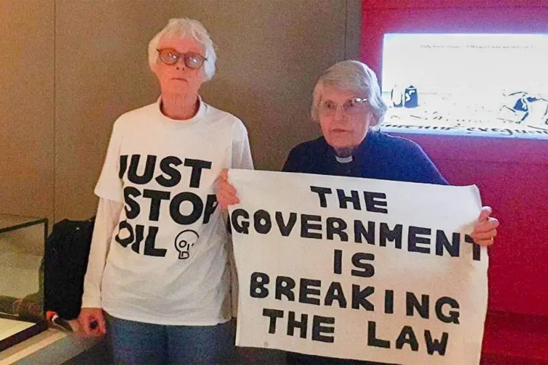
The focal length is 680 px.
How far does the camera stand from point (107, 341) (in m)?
2.25

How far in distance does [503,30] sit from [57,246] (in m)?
1.50

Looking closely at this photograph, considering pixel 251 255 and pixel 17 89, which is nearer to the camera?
pixel 251 255

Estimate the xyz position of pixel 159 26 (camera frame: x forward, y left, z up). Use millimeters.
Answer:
(2525, 429, 582)

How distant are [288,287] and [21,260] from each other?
83 cm

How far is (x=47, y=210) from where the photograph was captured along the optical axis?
110 inches

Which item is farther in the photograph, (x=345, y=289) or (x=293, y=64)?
(x=293, y=64)

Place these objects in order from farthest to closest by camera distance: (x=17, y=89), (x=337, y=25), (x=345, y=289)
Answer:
(x=17, y=89), (x=337, y=25), (x=345, y=289)

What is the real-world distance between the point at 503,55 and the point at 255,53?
2.80 feet

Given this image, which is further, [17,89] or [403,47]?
[17,89]

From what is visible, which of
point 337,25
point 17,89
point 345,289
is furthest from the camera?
point 17,89

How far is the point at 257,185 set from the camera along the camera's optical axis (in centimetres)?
187

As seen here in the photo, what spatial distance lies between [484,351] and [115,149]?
1.20 metres

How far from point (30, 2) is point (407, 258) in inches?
71.7

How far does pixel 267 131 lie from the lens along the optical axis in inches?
95.7

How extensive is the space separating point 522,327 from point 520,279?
145 mm

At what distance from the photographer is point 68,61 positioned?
2.66m

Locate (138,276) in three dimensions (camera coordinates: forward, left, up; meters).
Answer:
(1.89, 0.38, -0.26)

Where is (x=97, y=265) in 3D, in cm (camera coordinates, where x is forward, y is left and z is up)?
(198, 52, -24)

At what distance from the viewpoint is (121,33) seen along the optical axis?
256cm

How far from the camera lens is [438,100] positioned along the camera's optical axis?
207 cm

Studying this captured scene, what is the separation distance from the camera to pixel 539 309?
2.06 meters

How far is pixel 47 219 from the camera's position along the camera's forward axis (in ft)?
6.83
